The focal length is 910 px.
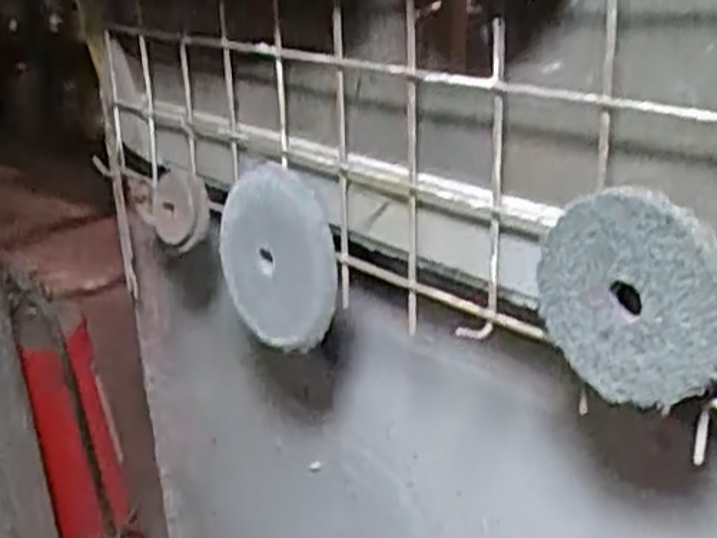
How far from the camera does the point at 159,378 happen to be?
2.707 ft

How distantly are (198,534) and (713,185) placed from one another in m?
0.640

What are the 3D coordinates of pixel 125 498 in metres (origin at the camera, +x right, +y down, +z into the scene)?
(-0.386, 0.380, 1.494)

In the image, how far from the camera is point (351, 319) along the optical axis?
22.99 inches

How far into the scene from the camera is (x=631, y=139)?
0.381m

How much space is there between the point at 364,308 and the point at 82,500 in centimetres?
106.7

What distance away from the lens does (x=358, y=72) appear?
19.73 inches

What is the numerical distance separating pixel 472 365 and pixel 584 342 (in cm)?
14.2

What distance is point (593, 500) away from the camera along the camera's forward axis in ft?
1.665

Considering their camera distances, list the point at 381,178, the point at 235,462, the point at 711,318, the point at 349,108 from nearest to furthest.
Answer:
1. the point at 711,318
2. the point at 381,178
3. the point at 349,108
4. the point at 235,462

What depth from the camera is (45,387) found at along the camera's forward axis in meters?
1.413

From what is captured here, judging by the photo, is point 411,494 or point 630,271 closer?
point 630,271

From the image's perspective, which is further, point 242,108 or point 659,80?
point 242,108

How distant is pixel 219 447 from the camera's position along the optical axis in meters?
0.795

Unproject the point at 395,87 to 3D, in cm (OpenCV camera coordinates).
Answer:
(2.0, -9.6, 48.5)

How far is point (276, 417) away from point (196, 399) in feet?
0.368

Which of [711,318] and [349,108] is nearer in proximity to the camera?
[711,318]

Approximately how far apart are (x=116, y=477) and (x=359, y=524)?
900 millimetres

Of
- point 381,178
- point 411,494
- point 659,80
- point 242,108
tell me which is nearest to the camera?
point 659,80

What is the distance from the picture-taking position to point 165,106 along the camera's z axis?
68.4 centimetres

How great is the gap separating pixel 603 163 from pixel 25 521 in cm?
131.8

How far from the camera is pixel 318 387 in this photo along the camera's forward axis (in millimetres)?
666

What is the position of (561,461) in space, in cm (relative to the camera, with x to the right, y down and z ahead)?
(11.4, 10.8, 51.8)
